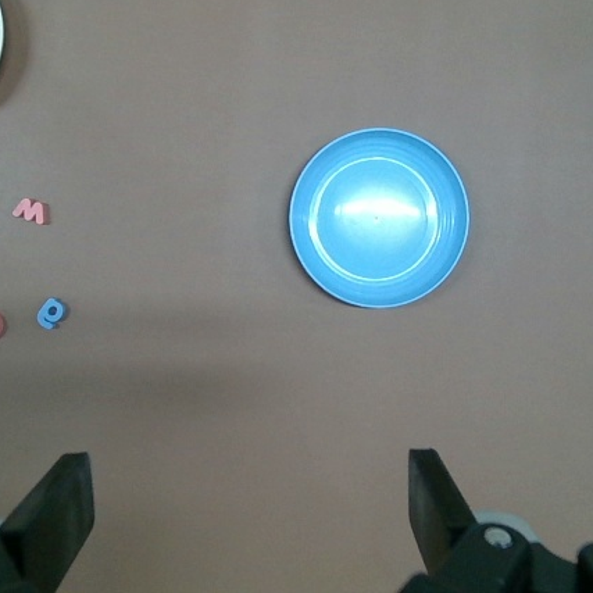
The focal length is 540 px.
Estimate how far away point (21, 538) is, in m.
0.113
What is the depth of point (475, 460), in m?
0.620
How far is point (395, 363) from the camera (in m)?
0.616
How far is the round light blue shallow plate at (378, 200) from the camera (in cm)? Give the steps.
Physical size ≈ 19.7 cm
Opposite edges: (379, 128), (379, 307)
Size in the image = 307 − 128 = 179 px
Depth = focal length × physical size / size in the image = 540 × 19.7 / 179 = 59.4 cm
